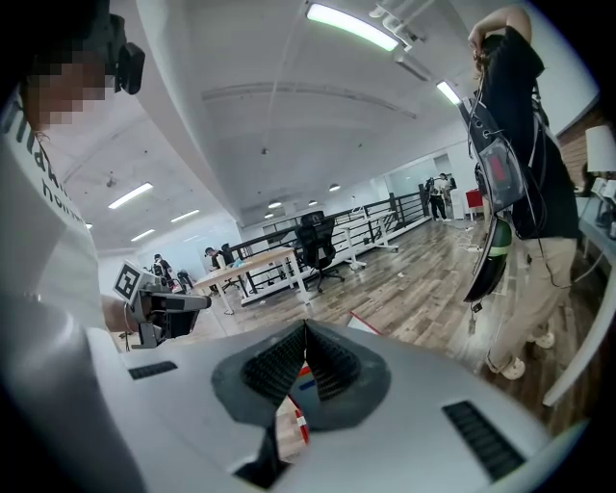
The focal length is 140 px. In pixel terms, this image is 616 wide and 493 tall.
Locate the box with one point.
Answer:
[300,424]

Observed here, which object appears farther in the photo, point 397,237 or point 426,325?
point 397,237

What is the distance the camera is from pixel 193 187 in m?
4.152

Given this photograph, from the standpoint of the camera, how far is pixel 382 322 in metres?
1.120

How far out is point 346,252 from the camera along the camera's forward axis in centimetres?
305.1

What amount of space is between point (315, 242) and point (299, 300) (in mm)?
843

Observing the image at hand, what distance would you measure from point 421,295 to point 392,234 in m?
2.600

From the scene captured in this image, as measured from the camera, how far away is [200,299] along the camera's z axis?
0.709 ft

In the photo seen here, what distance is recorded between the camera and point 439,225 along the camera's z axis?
3069 millimetres

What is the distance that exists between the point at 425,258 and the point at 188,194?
7.084 metres

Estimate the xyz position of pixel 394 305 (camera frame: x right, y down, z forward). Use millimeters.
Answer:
(859, 536, 1253)

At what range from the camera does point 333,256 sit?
2.040 m

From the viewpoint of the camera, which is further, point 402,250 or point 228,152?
point 228,152

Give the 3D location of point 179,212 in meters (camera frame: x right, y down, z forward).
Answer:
(-5.375, -1.642, 4.919)

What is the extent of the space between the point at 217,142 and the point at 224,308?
3483mm

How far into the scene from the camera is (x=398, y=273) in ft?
5.805

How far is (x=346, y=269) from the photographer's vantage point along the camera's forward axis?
2538 millimetres

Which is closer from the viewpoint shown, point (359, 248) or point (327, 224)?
point (327, 224)
